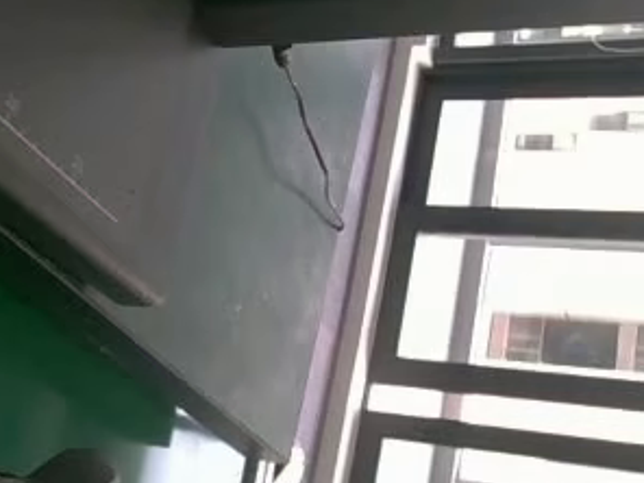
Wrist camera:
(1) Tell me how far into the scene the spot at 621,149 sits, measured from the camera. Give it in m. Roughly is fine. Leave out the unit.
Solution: 2.55
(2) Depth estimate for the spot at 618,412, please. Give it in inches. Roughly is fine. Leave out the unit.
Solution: 91
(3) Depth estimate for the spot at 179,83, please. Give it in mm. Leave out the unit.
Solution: 449
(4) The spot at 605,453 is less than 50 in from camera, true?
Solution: no
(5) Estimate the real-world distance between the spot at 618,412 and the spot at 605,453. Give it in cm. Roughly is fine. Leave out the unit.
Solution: 11
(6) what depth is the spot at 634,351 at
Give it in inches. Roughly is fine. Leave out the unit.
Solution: 93
